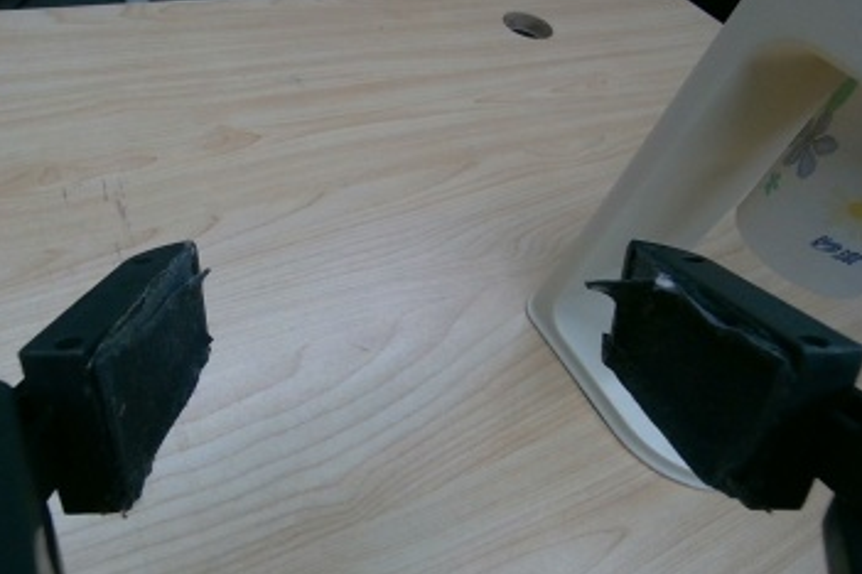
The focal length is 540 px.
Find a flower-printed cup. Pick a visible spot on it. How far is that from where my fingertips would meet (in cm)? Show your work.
Where the fingertips would meet: at (397, 261), depth ~ 10.8 cm
Flower-printed cup: at (836, 212), depth ~ 17.5 cm
Ahead = object depth - fingertip depth = 17.5 - 10.8 = 6.7 cm
Right of the fingertips ~ 14.9 cm
Down from the fingertips ~ -2.0 cm
Straight-line distance = sqrt(ahead**2 + right**2 + down**2) = sqrt(6.7**2 + 14.9**2 + (-2.0)**2) = 16.5 cm
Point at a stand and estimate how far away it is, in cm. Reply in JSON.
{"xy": [666, 175], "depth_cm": 20.9}
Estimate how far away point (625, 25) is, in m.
0.543
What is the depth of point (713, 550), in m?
0.232
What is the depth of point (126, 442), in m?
0.075
